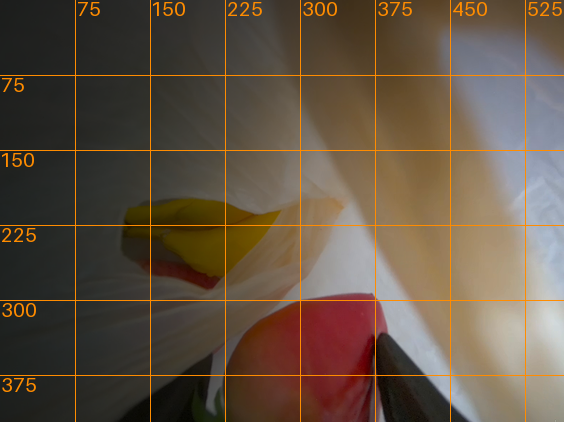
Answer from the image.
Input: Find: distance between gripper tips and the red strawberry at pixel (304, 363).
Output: 2 cm.
